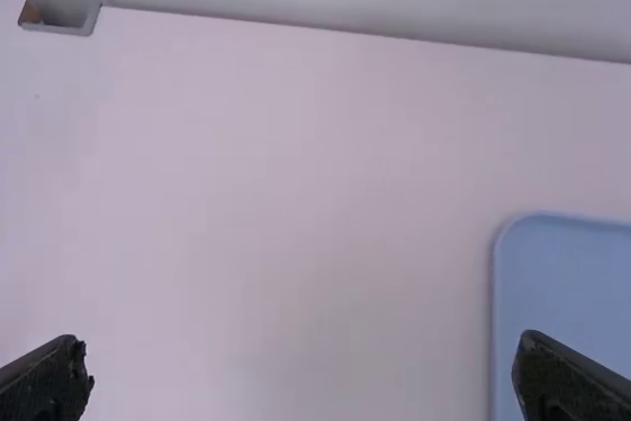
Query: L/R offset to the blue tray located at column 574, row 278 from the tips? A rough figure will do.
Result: From here, 19 centimeters right.
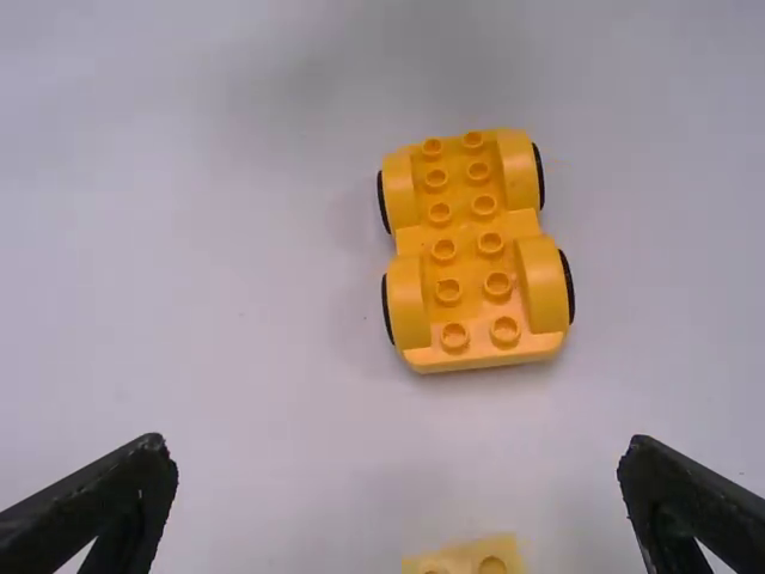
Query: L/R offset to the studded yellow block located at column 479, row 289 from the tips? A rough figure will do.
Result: From here, 3 centimeters right.
